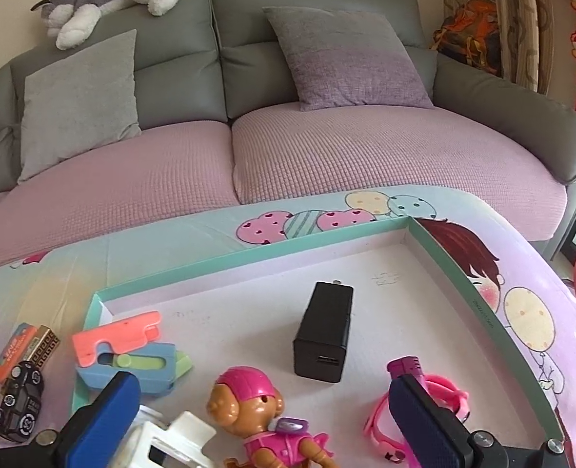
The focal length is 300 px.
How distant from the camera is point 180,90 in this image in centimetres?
78.2

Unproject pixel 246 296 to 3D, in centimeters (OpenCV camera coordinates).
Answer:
(-3.4, 5.0, 23.7)

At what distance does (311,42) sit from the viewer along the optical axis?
0.701 m

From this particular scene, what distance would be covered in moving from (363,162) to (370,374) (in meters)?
0.357

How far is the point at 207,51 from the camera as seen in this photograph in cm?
82.2

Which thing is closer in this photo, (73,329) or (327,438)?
(327,438)

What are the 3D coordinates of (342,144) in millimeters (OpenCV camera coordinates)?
(95, -157, 500)

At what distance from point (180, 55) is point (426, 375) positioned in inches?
40.07

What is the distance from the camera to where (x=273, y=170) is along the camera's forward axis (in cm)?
46.8

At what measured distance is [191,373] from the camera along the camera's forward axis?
184 millimetres

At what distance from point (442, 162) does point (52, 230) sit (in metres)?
0.675

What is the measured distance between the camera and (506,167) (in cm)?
50.1

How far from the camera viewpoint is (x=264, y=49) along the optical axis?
0.803 meters

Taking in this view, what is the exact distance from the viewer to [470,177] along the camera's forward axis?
47.2cm

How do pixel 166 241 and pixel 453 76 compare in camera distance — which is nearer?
pixel 166 241

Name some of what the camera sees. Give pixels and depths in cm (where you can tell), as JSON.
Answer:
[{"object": "coral-and-blue cutter", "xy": [129, 352], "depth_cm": 16.8}, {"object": "pink watch", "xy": [442, 400]}, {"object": "white clip", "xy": [168, 459], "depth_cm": 11.6}, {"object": "black charger", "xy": [325, 337], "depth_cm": 15.9}, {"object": "purple lighter", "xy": [405, 366], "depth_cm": 15.3}, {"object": "grey sofa", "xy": [242, 15]}]

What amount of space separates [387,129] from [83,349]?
61.8 centimetres

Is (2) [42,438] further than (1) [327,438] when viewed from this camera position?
No
